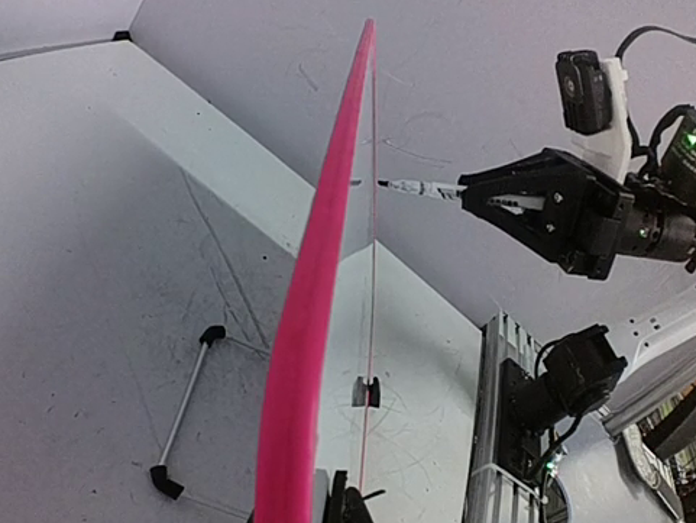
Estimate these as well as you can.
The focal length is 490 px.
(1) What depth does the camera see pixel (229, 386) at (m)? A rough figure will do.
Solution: 0.38 meters
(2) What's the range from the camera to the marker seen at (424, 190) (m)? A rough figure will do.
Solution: 0.32 meters
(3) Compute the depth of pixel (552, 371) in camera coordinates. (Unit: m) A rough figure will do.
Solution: 0.54 meters
